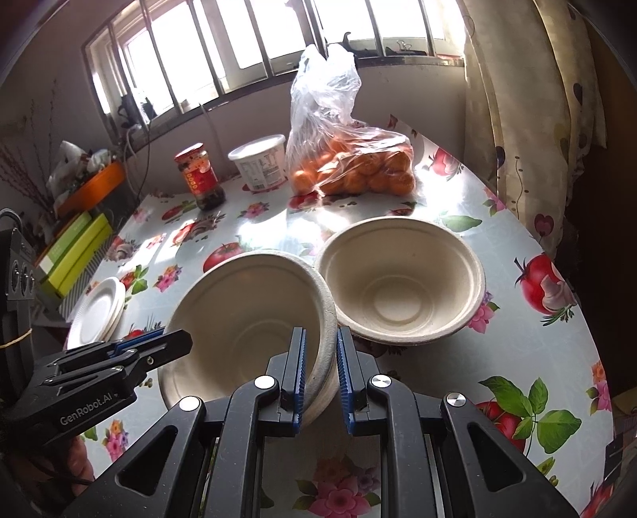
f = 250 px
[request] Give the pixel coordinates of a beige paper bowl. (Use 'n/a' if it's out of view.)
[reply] (247, 314)
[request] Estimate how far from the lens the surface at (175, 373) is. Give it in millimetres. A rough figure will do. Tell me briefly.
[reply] About 140 mm.
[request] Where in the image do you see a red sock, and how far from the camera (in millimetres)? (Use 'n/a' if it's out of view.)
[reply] n/a
